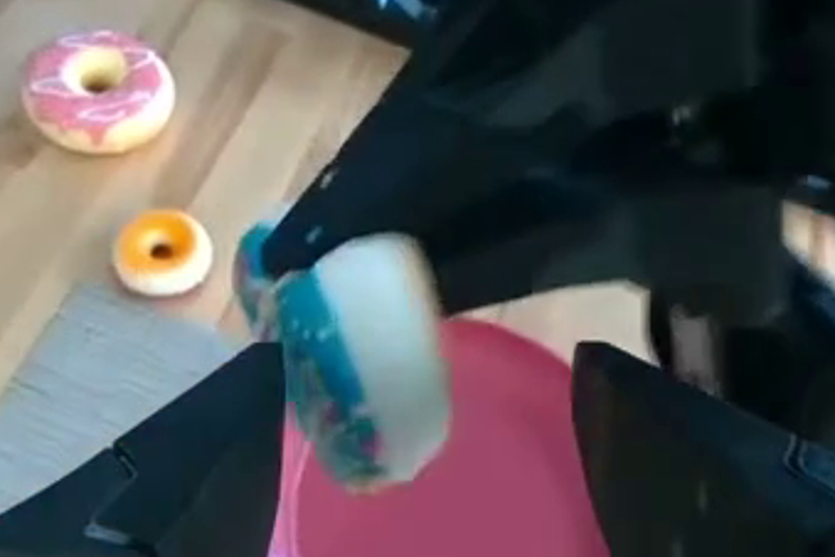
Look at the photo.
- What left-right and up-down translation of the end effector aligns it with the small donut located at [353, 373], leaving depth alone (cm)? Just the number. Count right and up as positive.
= -1.3, 0.6
